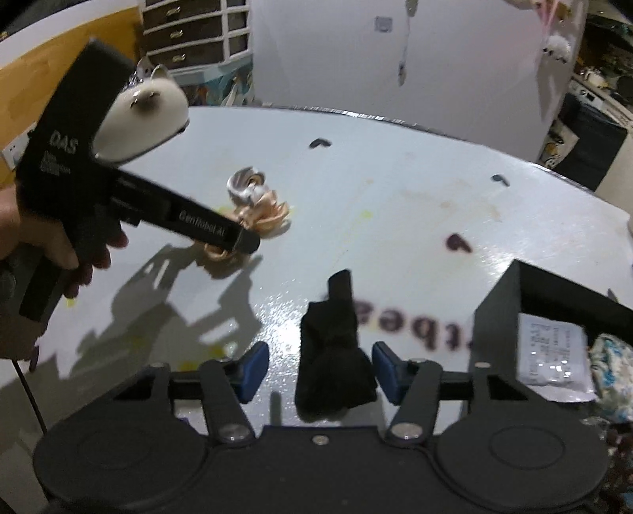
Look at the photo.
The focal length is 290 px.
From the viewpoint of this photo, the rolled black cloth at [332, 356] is one hundred fifty-nine millimetres away.
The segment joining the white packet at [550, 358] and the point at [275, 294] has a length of two hundred eighteen millimetres.
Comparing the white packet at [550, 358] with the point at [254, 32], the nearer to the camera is the white packet at [550, 358].
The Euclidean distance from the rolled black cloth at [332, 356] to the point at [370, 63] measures one thousand eighteen millimetres.
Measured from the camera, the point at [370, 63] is eight hundred nine millimetres away.
